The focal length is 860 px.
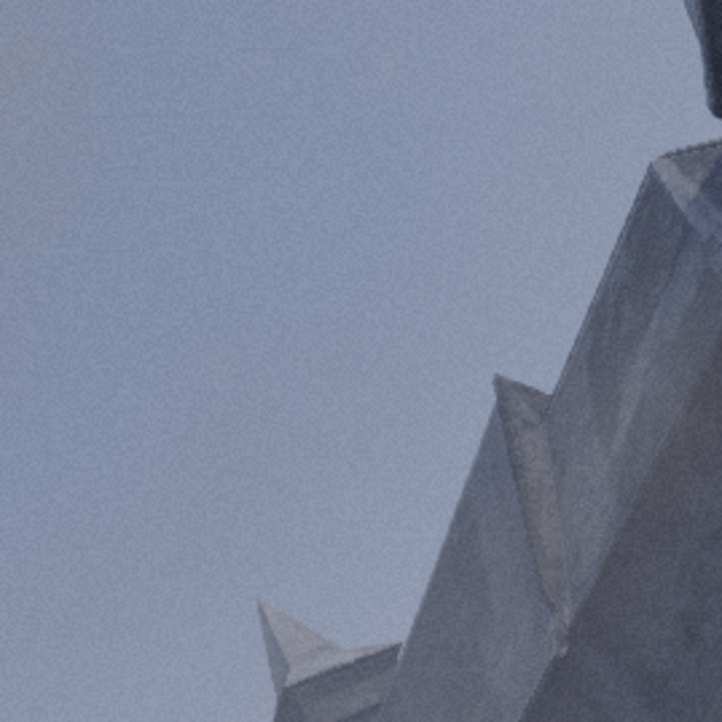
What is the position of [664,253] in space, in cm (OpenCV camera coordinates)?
(492, -169, 1350)

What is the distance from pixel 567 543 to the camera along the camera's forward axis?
14.4 metres

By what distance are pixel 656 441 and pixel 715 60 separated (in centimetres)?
578

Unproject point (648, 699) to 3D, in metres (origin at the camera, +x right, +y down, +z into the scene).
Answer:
(4.29, 5.02, 12.19)

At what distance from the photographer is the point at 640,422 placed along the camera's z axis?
1257cm

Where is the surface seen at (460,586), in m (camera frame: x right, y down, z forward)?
(2.38, 5.23, 19.43)

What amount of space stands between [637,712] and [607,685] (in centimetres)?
58

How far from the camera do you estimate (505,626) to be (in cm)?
1569

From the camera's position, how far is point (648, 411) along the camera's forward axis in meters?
12.4

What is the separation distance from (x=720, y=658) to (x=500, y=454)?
766cm

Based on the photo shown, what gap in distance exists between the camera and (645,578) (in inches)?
479

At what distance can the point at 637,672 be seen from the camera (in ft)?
41.0

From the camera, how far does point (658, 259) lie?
1369 centimetres

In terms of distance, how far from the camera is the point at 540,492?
1609cm

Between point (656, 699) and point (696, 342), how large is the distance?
535 centimetres

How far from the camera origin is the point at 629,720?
12268 mm

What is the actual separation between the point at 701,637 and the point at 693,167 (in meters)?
7.44
